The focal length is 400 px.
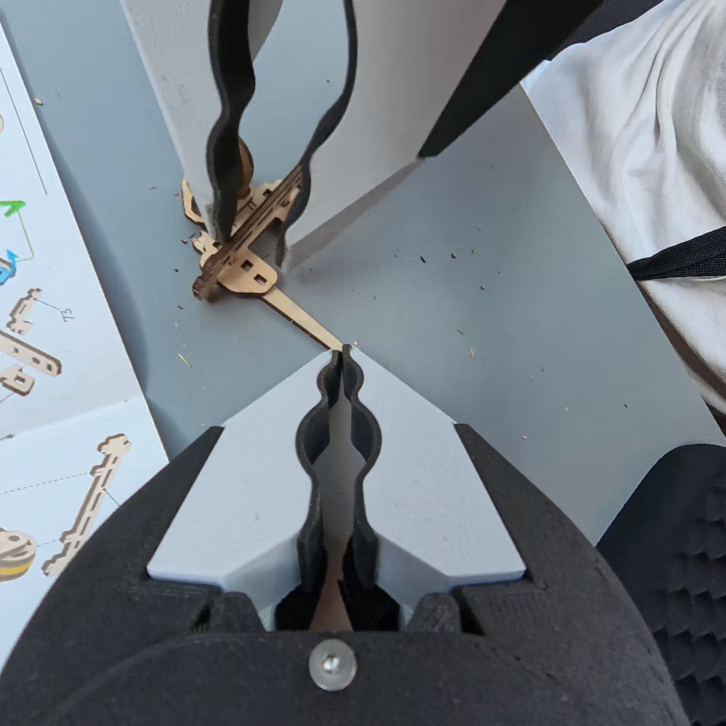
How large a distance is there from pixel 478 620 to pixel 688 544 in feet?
0.586

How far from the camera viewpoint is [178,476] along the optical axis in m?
0.079

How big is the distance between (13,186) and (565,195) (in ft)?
0.865

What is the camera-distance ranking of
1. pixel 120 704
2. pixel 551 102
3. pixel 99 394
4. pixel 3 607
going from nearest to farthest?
pixel 120 704, pixel 3 607, pixel 99 394, pixel 551 102

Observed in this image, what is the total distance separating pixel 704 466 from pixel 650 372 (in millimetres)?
54

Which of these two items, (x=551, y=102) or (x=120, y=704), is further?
(x=551, y=102)

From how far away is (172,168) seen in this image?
15.2 centimetres

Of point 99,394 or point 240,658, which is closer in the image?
point 240,658

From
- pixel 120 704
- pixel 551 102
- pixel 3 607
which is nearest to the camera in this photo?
pixel 120 704

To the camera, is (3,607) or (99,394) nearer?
(3,607)

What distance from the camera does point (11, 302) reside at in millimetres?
113

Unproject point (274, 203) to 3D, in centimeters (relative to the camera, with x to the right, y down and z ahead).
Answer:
(-3.4, -5.8, 15.1)

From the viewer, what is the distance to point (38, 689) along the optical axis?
47 mm

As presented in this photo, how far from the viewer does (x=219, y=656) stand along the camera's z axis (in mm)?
48

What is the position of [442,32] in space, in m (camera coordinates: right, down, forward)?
(0.014, -0.058, 0.075)

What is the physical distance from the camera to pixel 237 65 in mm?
92

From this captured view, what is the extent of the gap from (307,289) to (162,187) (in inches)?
2.53

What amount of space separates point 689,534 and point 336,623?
162 mm

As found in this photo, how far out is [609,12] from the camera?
52.7 centimetres

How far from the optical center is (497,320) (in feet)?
0.647

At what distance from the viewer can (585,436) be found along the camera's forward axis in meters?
0.198

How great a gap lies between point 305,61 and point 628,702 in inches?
9.55

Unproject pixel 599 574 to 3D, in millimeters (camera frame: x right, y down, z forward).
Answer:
(38, 34, 64)
